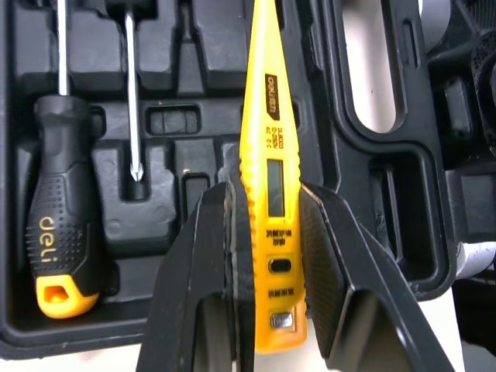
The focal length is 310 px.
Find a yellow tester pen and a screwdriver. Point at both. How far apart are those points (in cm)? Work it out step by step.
Yellow tester pen: at (269, 156), depth ≈ 9.2 cm
Screwdriver: at (64, 236), depth ≈ 10.9 cm
Difference across the image ≈ 7.7 cm
Depth difference = 10.9 - 9.2 = 1.7 cm
Straight-line distance = sqrt(difference across the image^2 + depth difference^2) = sqrt(7.7^2 + 1.7^2) = 7.9 cm
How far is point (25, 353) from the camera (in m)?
0.101
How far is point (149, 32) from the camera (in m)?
0.125
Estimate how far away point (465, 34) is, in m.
0.146
